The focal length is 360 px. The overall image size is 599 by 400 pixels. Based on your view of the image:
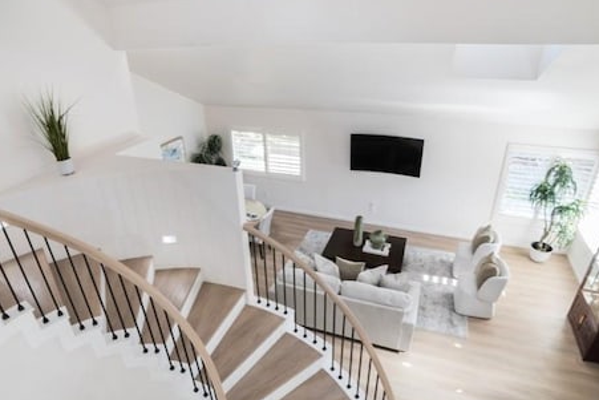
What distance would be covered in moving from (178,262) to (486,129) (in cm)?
562

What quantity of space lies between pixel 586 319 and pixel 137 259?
573 centimetres

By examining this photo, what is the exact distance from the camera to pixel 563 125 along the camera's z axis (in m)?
6.12

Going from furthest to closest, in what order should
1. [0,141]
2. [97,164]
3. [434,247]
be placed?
[434,247] → [97,164] → [0,141]

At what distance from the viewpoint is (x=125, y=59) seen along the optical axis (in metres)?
4.22

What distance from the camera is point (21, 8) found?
2.99 m

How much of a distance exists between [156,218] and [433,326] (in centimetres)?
405

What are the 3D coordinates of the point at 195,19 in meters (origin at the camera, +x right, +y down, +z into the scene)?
(-1.05, -1.80, 3.58)

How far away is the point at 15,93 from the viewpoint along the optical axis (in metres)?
3.07

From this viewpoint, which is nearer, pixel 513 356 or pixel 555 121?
pixel 513 356

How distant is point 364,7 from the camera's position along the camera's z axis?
10.4ft

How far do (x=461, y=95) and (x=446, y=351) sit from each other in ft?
11.5

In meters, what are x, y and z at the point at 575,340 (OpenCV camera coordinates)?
(3.68, 1.90, 5.10)

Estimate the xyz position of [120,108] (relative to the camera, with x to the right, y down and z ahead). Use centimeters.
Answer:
(-216, -110, 421)

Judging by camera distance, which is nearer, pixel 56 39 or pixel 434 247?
pixel 56 39

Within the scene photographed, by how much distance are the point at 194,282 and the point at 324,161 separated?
4485 mm

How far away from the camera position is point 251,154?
323 inches

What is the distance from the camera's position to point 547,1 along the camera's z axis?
281cm

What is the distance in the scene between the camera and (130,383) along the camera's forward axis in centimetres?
317

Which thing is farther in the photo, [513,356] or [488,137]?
[488,137]

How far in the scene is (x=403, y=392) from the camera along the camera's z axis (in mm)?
4274

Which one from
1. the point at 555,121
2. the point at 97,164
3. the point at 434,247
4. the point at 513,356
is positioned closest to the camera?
the point at 97,164

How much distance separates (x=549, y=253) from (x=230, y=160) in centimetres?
652
